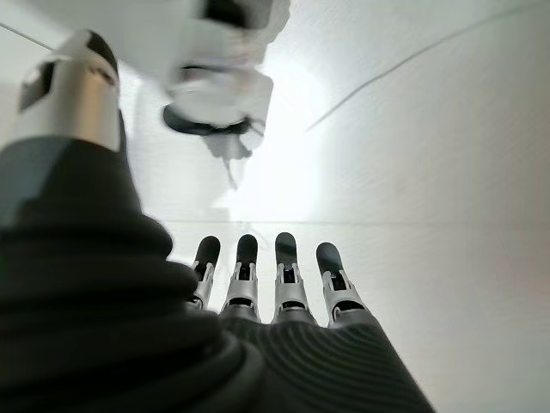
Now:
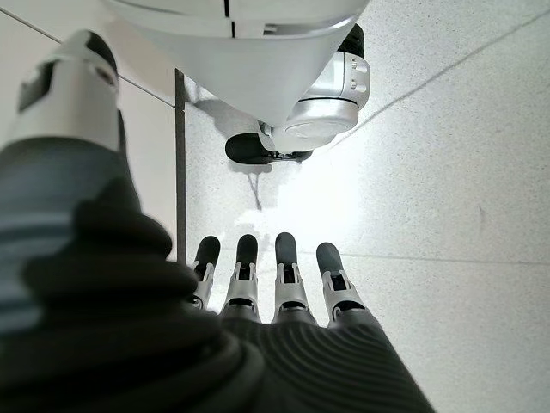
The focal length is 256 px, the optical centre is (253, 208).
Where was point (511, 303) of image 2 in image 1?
[443, 252]
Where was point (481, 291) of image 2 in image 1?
[417, 243]
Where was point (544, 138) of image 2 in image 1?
[473, 99]
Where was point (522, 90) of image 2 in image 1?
[454, 54]
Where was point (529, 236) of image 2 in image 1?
[459, 191]
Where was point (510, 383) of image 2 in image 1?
[446, 324]
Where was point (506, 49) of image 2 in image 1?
[439, 13]
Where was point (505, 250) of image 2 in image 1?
[437, 205]
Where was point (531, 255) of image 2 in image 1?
[460, 208]
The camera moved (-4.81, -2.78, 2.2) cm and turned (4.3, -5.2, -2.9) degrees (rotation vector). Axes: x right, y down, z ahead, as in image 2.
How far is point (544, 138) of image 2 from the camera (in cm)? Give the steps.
Match in image 1: (473, 99)
Lens distortion: too large to triangulate
Estimated depth ≈ 48.7 cm
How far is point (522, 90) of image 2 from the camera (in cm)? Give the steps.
Match in image 1: (454, 54)
Lens distortion: too large to triangulate
Estimated depth ≈ 48.4 cm
